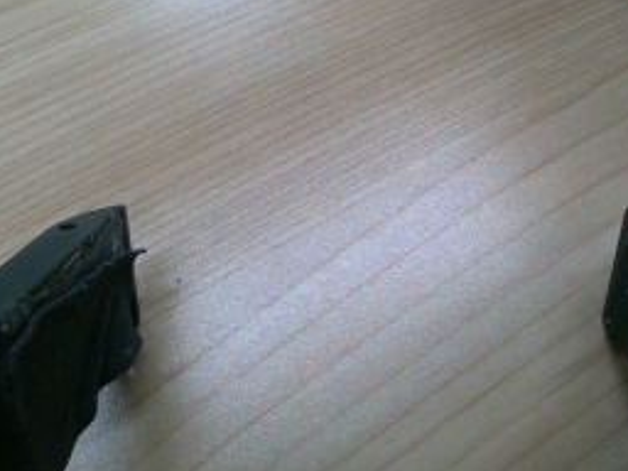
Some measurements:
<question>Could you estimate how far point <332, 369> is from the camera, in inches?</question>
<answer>About 3.8 in.</answer>
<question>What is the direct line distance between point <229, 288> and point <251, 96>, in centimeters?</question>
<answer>About 4.4 cm.</answer>
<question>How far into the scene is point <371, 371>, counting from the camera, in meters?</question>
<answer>About 0.096 m.</answer>
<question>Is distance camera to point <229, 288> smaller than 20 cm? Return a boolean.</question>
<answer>True</answer>
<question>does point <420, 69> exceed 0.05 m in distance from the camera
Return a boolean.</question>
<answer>True</answer>
